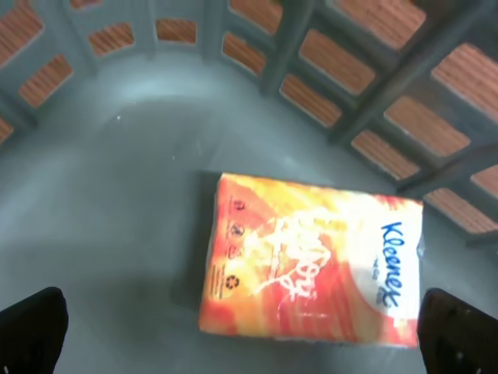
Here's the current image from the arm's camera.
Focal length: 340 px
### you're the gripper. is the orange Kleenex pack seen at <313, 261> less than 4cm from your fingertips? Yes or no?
Yes

